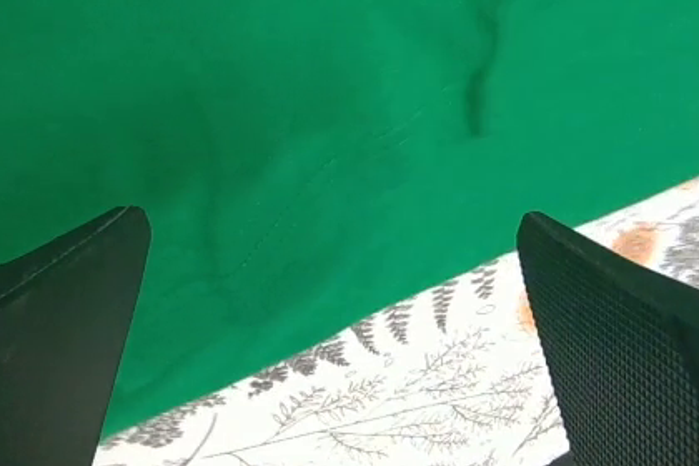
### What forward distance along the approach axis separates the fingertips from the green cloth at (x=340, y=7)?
7.1 cm

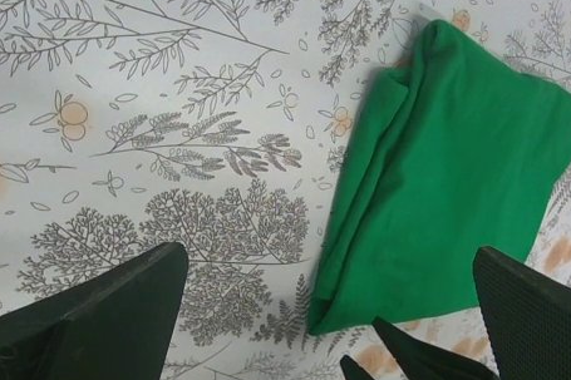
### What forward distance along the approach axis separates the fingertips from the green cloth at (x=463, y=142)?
15.6 cm

